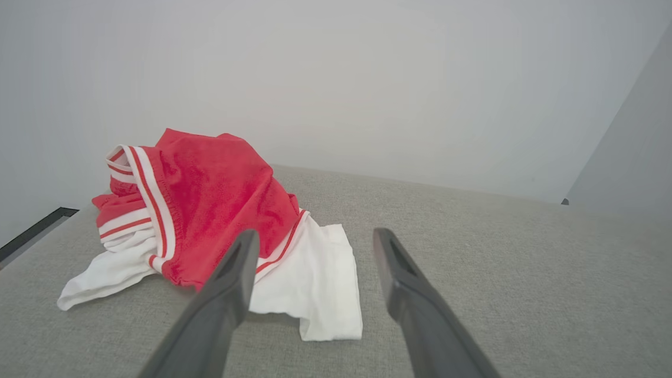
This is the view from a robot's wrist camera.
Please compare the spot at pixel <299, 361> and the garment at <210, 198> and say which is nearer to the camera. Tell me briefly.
The spot at pixel <299, 361> is nearer the lens.
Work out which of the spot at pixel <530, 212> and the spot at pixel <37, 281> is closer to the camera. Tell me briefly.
The spot at pixel <37, 281> is in front.
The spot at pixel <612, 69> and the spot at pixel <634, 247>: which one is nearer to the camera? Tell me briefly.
The spot at pixel <634, 247> is the nearer one.
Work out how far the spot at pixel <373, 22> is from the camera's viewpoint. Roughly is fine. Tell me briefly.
It's about 21 inches away.
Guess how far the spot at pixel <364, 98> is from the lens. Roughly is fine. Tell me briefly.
I'd say 24 inches.
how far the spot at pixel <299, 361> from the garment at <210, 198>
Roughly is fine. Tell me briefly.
Close to 6 inches.
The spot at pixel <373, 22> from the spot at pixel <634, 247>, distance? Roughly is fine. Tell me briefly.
Straight line: 20 inches.
